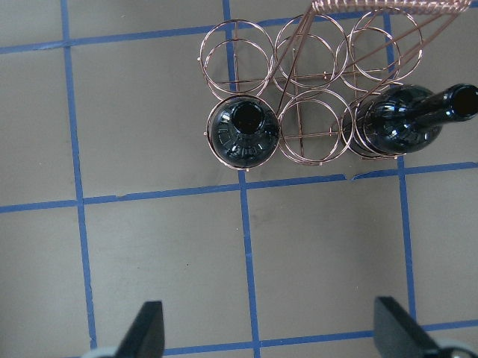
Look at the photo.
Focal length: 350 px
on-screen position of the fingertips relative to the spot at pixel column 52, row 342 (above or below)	Above
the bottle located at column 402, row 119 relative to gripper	Right by 15 cm; up by 10 cm; forward by 19 cm
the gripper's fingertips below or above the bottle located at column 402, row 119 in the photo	Below
